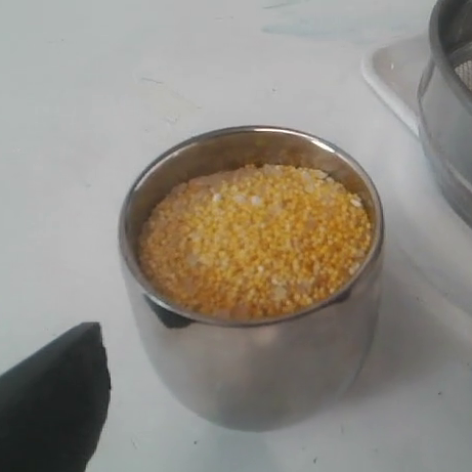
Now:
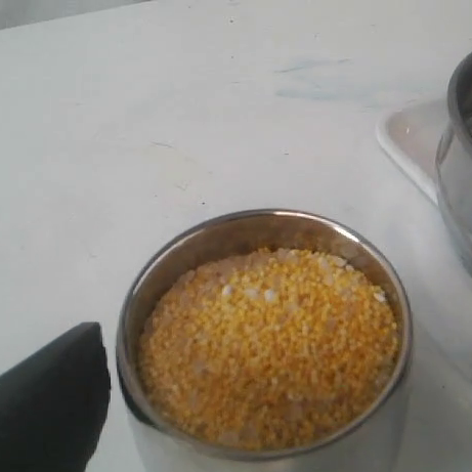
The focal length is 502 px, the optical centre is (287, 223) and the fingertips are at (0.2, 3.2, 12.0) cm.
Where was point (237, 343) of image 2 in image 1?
[226, 239]
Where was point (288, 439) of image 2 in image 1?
[273, 315]
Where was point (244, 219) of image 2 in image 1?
[230, 136]
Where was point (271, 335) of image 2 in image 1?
[257, 232]
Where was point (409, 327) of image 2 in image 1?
[380, 224]
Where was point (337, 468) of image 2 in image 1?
[315, 339]
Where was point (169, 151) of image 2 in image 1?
[158, 86]
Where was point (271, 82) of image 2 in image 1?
[258, 18]
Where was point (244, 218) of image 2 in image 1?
[230, 135]
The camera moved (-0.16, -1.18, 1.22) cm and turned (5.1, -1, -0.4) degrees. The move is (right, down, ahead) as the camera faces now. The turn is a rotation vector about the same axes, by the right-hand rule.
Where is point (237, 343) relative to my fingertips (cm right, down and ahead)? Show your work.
Same point in image 1: (226, 239)
Lens distortion: small
Without the rotation = (226, 239) rotated by (-5.1, 1, 0.4) degrees = (234, 284)
Parallax in y = 284 - 343 = -59 px
Pixels from centre = 284 - 223 = 61 px
Depth = (focal length × move down - pixels from centre × move ahead) / parallax = (502 × (-1.18) - 61 × 1.22) / (-59) = (-592.36 - 74.42) / (-59) = -666.78 / (-59) = 11.3 cm
Right of the camera = (x - centre x) × depth / focal length = (237 - 287) × 11.3 / 502 = -1.1 cm
Down from the camera = (y - centre y) × depth / focal length = (343 - 223) × 11.3 / 502 = 2.7 cm
Offset = (right, down, depth) - fingertips = (-1.1, 2.7, 11.3) - (0.2, 3.2, 12.0) = (-1.3, -0.5, -0.7) cm
Between the fingers? yes
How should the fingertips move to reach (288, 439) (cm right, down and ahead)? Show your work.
Same point in image 1: (273, 315)
Lens distortion: small
Without the rotation = (273, 315) rotated by (-5.1, 1, 0.4) degrees = (281, 362)
Parallax in y = 362 - 439 = -77 px
Pixels from centre = 362 - 223 = 139 px
Depth = (focal length × move down - pixels from centre × move ahead) / parallax = (502 × (-1.18) - 139 × 1.22) / (-77) = (-592.36 - 169.58) / (-77) = -761.94 / (-77) = 9.9 cm
Right of the camera = (x - centre x) × depth / focal length = (288 - 287) × 9.9 / 502 = 0.0 cm
Down from the camera = (y - centre y) × depth / focal length = (439 - 223) × 9.9 / 502 = 4.3 cm
Offset = (right, down, depth) - fingertips = (0.0, 4.3, 9.9) - (0.2, 3.2, 12.0) = (-0.2, 1.1, -2.1) cm
Between the fingers? yes
